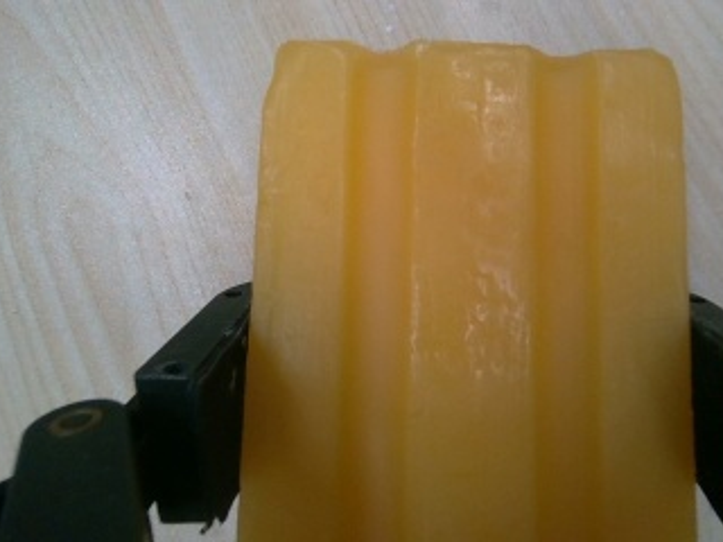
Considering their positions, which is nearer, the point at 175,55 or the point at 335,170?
the point at 335,170

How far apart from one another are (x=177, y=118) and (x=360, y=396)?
85 mm

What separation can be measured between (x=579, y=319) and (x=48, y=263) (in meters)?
0.114

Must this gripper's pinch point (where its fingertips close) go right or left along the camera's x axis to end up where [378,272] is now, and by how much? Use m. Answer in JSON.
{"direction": "left", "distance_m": 0.017}

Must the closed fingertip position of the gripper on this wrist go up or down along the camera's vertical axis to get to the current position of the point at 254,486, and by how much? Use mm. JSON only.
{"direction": "down", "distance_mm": 24}

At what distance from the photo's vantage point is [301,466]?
0.068 m

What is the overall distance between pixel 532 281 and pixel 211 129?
85 millimetres

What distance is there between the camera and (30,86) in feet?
0.402

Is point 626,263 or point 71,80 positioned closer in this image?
point 626,263

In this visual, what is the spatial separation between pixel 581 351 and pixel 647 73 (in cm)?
4.9

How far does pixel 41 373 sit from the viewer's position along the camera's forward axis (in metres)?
0.116

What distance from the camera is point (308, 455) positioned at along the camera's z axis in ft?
0.225

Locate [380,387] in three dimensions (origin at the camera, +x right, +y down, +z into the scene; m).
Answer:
(0.003, 0.016, 0.067)

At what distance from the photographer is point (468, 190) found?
0.066m

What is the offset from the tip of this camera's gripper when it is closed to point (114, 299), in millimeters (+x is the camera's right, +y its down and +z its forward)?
(-75, 0, 5)

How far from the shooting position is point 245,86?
0.118 m

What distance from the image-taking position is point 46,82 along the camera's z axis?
122 millimetres

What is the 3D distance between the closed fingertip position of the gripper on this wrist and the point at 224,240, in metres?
0.052

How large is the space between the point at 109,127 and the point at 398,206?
0.281ft

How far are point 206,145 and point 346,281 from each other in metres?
0.065

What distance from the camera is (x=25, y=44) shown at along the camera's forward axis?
124 mm

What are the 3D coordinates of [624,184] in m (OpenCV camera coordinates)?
(0.036, -0.012, 0.064)

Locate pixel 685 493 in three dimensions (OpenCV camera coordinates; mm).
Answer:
(44, 30, 62)

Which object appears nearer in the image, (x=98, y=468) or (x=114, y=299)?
(x=98, y=468)

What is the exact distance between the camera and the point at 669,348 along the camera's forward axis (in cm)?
6.3
